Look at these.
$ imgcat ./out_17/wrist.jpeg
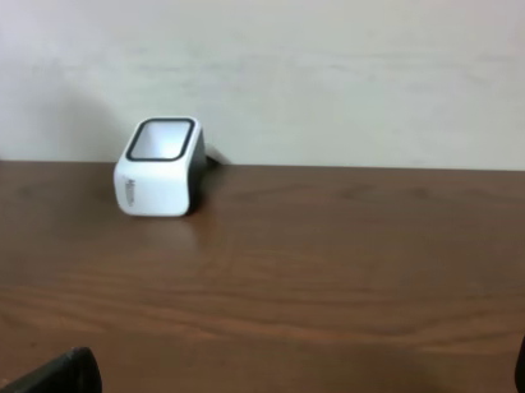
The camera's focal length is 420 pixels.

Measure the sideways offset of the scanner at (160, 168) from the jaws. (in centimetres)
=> 15.8 centimeters left
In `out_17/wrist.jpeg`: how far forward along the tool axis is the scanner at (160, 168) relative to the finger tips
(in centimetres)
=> around 37.5 centimeters
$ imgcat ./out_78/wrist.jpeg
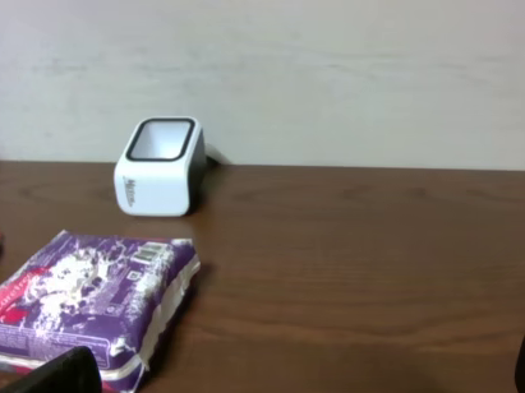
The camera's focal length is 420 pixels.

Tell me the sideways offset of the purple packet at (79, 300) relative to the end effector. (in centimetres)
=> 14.8 centimeters left
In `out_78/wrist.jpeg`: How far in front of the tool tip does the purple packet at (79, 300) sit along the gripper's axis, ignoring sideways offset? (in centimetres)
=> around 15.9 centimeters
